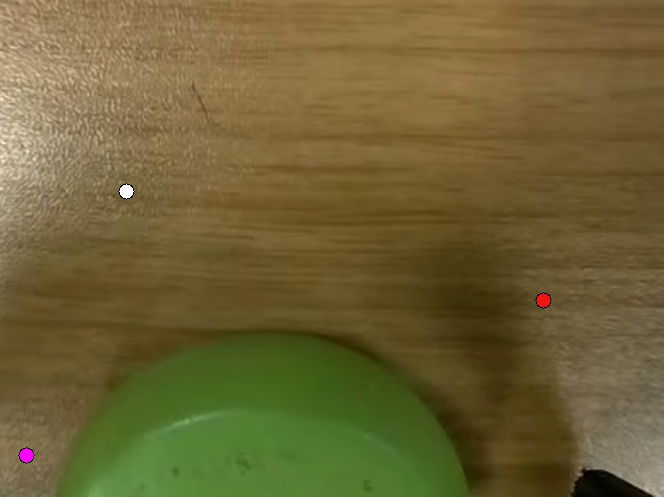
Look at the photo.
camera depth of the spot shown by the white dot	8.1 centimetres
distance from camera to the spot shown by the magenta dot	9.1 centimetres
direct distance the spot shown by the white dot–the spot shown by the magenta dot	4.3 centimetres
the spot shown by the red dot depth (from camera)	9.1 centimetres
